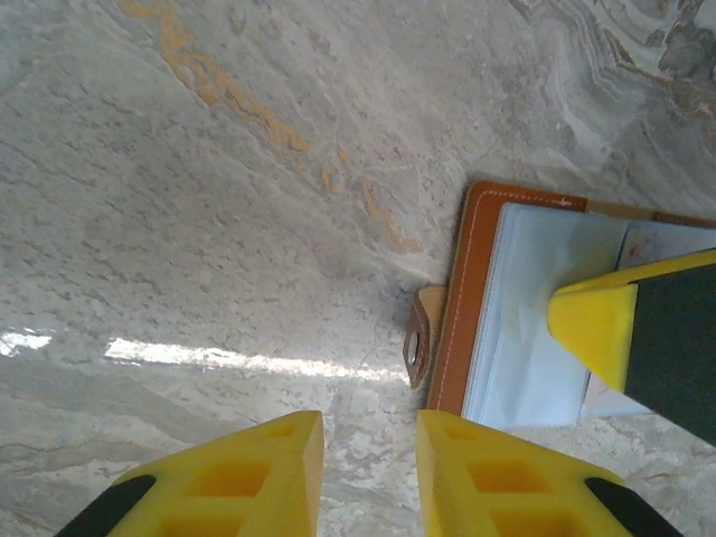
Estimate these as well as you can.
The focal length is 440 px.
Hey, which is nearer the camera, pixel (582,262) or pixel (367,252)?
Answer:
Pixel (367,252).
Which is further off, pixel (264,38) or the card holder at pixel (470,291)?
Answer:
The card holder at pixel (470,291).
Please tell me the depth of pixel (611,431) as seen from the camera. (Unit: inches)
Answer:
9.3 inches.
